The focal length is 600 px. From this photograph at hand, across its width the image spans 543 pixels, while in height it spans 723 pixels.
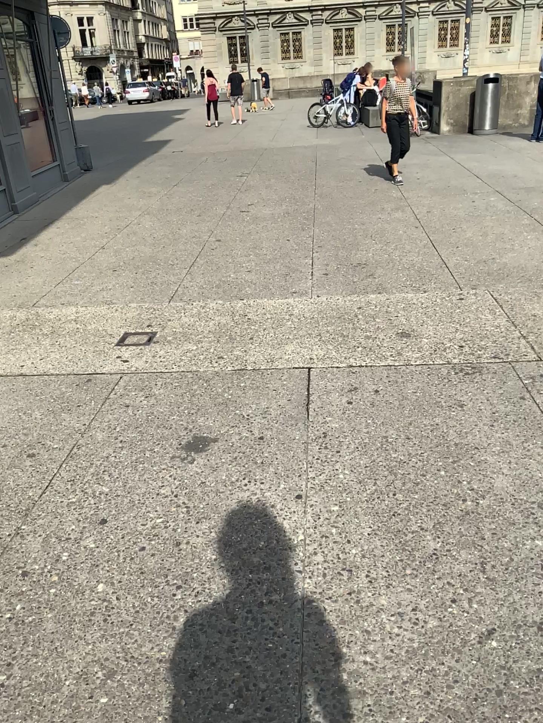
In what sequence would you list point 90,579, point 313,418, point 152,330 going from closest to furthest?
point 90,579 → point 313,418 → point 152,330

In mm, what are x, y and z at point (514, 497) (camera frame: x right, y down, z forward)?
(939, 552, 2316)

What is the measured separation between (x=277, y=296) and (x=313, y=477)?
2334mm

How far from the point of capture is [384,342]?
148 inches

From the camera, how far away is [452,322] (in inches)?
157

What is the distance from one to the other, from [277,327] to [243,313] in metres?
0.40

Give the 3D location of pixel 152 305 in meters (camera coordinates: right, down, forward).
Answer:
(-0.92, -0.38, 4.73)

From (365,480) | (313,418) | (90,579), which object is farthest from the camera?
(313,418)

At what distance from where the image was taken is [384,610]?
6.15 ft

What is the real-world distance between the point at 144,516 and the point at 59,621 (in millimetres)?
525

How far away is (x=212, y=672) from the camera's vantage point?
67.2 inches

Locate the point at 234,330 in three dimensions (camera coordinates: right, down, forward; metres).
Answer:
(-0.25, -0.16, 4.16)

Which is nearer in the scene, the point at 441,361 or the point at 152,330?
the point at 441,361

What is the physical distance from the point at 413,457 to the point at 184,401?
1.27m

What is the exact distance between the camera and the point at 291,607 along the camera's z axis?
6.26ft

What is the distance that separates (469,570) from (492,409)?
1125 millimetres

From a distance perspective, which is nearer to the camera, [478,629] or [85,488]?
[478,629]

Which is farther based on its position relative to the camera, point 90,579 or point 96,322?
point 96,322

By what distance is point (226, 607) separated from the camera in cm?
192

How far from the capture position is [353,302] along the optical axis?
4.43 m

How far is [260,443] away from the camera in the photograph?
281 centimetres

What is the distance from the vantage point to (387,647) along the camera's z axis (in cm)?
175

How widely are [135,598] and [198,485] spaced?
626mm
